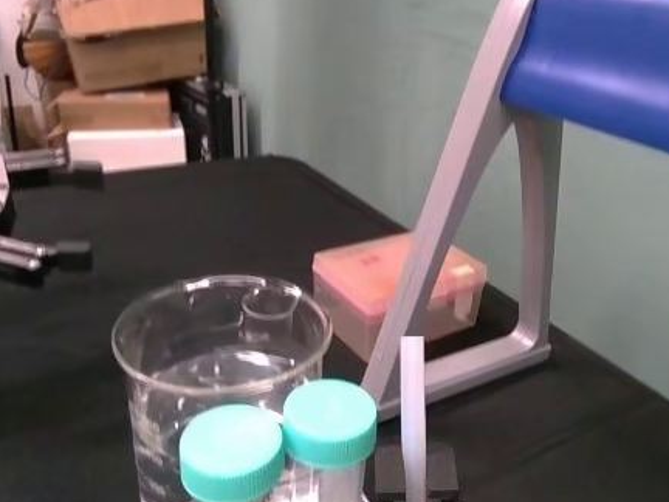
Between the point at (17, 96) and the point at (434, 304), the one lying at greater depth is the point at (17, 96).
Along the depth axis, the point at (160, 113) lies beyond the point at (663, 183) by 108.9 centimeters.
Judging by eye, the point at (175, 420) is 24.3 centimeters from the camera.
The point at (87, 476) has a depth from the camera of 34.8 centimeters.
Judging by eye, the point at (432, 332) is 47.7 centimeters from the camera.
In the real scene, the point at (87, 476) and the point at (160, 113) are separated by 153.8 centimeters, point to point.
